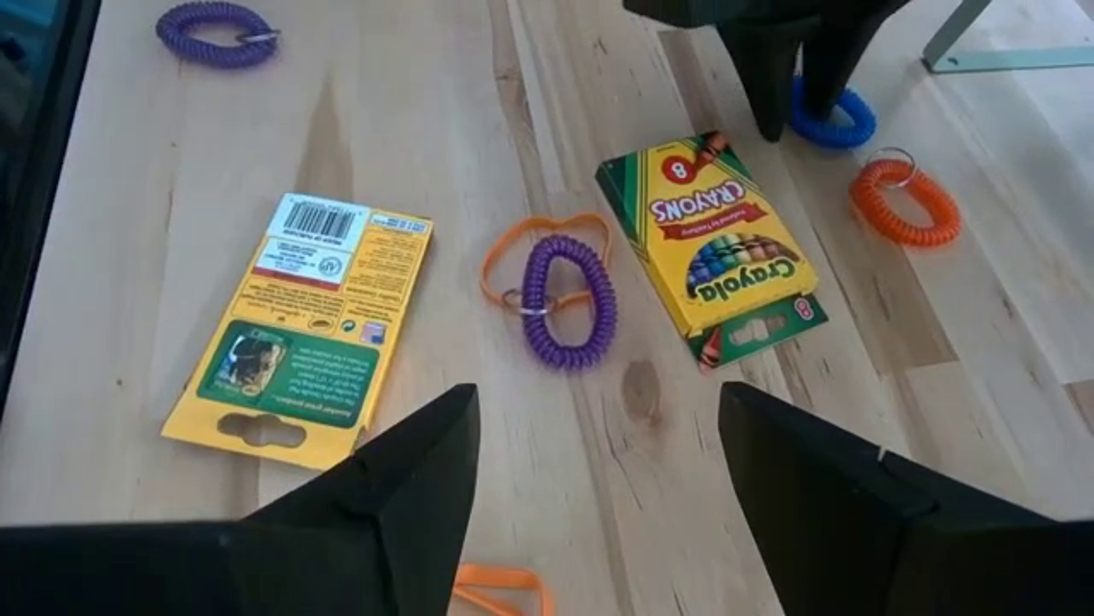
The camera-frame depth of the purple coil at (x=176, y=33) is 29.1 cm.
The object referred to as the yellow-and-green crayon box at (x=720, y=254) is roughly 11.2 cm long.
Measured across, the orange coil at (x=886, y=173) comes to 5.5 cm.
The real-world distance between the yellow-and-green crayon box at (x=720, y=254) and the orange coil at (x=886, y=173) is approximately 11.6 cm.
